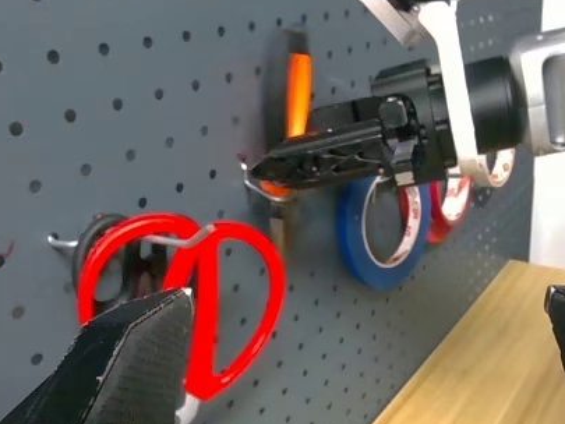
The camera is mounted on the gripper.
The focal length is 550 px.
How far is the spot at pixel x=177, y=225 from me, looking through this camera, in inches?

9.8 inches

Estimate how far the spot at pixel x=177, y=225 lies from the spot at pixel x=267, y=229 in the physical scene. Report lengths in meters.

0.116 meters

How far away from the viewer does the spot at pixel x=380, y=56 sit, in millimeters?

438 millimeters

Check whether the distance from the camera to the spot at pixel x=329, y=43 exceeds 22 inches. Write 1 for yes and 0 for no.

0

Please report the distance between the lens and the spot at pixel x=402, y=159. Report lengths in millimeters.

292 millimeters

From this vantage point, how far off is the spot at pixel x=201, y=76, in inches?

12.2 inches

